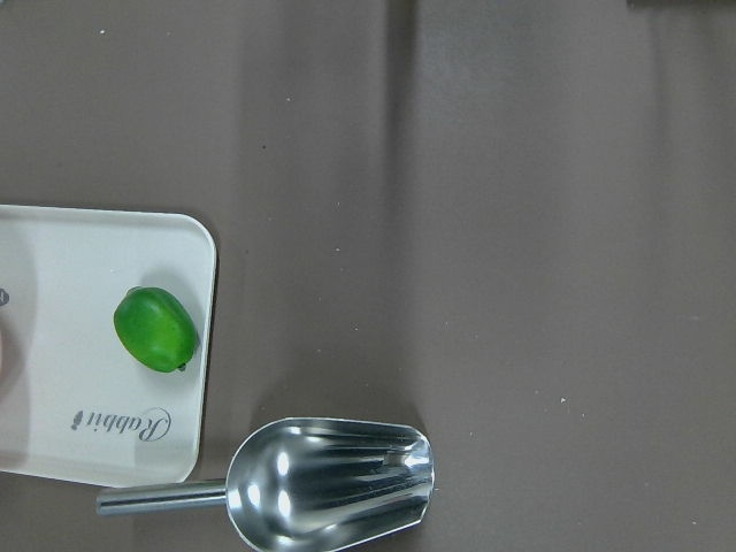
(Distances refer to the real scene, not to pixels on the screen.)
distance the spot at (13, 429) and the spot at (421, 190)
~39.5 cm
For this image, is the spot at (265, 313) less than 22 cm away from the camera? Yes or no?
No
Straight-line distance, the spot at (294, 236) to the spot at (265, 313)?
~6.6 cm
What is the true 3D distance from the spot at (589, 79) to the spot at (9, 458)?
~55.9 cm
Looking at this photo, what's the depth of the spot at (294, 236)?
~42.6 cm
